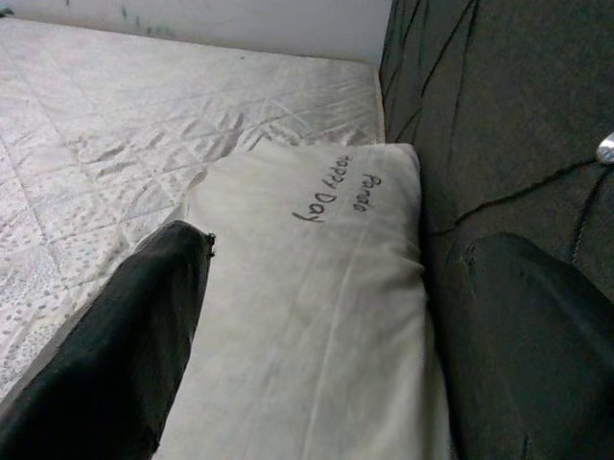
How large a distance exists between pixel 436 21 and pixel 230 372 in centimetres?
54.0

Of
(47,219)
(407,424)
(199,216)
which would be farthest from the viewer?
(47,219)

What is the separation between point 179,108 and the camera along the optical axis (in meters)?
0.905

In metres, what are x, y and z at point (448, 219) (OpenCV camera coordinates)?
(0.143, -0.008, 0.396)

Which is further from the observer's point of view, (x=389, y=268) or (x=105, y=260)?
(x=105, y=260)

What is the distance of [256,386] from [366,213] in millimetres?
216

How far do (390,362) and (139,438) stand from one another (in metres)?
0.249

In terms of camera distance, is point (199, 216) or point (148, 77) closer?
point (199, 216)

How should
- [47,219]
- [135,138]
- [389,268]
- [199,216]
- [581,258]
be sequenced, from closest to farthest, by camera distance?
1. [581,258]
2. [389,268]
3. [199,216]
4. [47,219]
5. [135,138]

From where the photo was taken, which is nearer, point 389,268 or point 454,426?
point 454,426

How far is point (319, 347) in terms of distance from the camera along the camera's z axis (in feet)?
0.929

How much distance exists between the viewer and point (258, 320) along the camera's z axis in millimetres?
295

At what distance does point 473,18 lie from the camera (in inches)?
15.92

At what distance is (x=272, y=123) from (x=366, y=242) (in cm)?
58.7

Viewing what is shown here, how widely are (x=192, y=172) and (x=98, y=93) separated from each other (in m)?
0.408

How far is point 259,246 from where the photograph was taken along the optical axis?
1.155 feet

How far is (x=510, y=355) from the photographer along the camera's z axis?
3.24 inches

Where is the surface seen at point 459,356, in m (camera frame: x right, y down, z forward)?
(0.125, 0.106, 0.323)

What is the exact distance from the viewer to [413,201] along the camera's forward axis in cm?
47.5

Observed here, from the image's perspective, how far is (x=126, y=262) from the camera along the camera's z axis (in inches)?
2.95

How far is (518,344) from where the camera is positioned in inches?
3.13

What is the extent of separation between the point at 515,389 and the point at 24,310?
0.564 metres

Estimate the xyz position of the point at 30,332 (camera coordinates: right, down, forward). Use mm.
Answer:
(-326, 123, 463)
